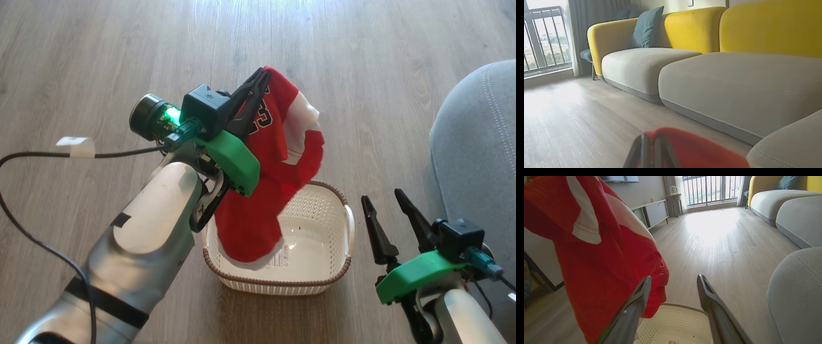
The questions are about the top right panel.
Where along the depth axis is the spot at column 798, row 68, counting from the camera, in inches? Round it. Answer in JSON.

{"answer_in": 47}

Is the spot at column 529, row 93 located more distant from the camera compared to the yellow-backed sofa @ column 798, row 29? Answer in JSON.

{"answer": true}

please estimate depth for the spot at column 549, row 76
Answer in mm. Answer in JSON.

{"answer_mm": 3410}

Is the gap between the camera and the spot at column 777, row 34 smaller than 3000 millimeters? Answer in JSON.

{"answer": true}

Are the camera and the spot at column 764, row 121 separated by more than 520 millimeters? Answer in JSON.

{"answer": true}

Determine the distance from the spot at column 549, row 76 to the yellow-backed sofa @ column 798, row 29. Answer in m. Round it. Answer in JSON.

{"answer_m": 3.03}

